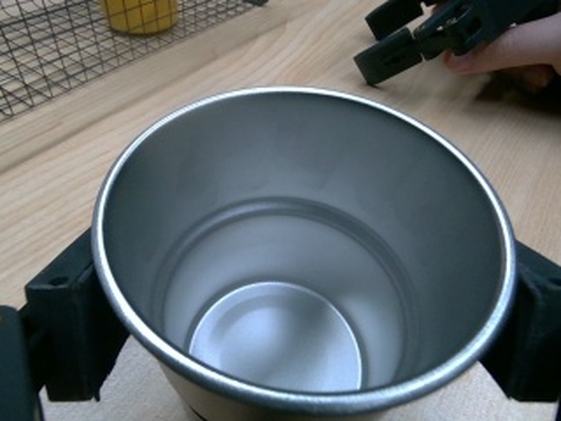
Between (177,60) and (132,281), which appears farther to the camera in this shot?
(177,60)

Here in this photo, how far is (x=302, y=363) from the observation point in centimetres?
11.1

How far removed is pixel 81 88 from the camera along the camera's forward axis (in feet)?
0.789

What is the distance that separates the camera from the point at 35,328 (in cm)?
6.2

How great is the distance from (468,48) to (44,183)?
0.245 metres

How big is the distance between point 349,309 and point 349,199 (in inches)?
1.49

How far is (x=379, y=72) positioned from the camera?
26.2 cm

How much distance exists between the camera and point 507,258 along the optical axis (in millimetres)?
67

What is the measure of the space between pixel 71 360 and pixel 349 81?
0.856 ft

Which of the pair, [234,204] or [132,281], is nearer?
[132,281]

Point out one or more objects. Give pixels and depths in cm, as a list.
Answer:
- steel cup (298, 255): 12.2 cm

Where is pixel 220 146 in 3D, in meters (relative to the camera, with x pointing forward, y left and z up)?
(0.092, 0.015, 0.016)

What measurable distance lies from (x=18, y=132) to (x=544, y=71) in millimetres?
332

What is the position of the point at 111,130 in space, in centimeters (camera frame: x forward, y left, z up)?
(21.6, 10.0, 4.7)

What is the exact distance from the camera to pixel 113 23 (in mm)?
287

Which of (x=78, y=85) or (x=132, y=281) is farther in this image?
(x=78, y=85)

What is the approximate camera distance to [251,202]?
0.106 meters

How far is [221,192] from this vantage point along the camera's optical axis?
0.099 meters
